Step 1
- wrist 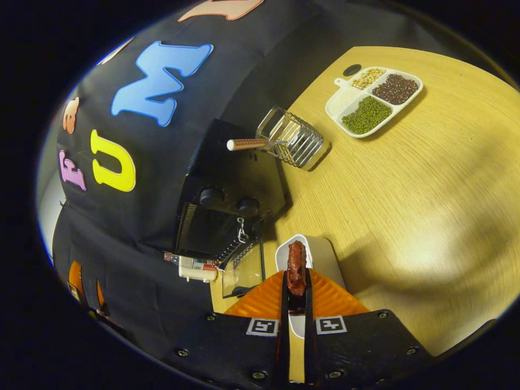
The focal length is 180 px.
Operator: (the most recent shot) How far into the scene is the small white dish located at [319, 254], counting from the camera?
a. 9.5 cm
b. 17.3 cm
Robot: b
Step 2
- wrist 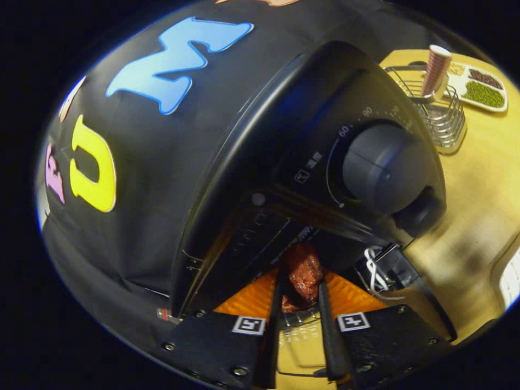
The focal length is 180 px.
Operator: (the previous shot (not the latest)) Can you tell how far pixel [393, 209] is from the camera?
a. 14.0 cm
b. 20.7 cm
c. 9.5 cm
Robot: a
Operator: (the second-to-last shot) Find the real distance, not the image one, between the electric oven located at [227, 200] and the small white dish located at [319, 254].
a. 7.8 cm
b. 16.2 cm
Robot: b
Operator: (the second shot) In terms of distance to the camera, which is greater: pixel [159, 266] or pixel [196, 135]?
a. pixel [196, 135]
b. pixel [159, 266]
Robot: b
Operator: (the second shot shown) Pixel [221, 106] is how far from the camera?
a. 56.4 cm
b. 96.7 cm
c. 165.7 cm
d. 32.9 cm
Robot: d
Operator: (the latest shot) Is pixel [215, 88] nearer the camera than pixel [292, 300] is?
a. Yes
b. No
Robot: b
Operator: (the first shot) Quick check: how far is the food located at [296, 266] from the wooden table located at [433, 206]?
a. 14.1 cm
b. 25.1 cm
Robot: a
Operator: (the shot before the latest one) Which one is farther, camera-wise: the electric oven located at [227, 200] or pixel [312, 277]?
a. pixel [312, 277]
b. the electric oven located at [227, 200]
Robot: b
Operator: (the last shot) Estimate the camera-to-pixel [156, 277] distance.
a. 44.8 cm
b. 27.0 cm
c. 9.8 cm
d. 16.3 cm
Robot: a
